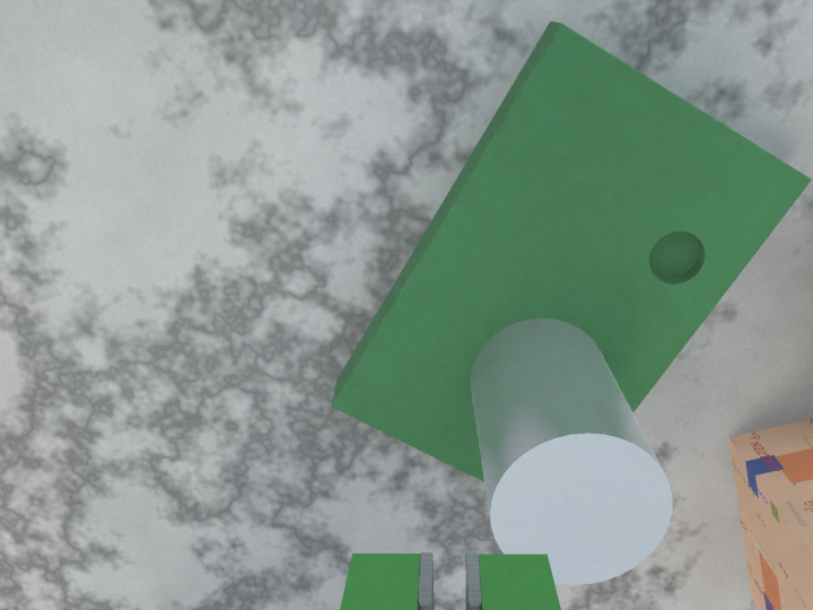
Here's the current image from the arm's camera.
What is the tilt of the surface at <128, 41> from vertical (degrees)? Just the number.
90
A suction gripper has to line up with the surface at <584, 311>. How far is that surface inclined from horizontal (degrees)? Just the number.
0
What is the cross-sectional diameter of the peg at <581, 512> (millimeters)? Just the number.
41
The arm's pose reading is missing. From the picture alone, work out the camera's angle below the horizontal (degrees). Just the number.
68
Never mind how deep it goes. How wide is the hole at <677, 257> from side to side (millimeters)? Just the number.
16
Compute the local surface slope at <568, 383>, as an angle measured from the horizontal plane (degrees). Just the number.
90
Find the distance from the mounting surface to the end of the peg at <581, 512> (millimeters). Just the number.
64
